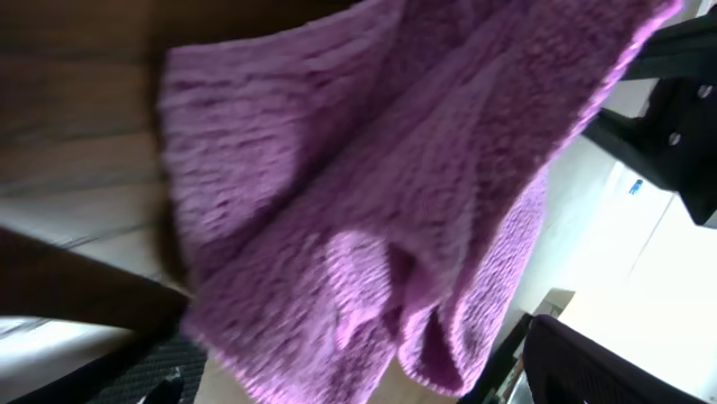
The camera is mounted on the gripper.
Tell me the distance from the camera to the pinched purple cloth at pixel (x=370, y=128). Measure in millimetres. A rough figure will do.
=> 88 millimeters
Give the horizontal offset in the image from the fingertips to the pinched purple cloth. Measure in millimetres. A rough figure will do.
=> right: 3 millimeters
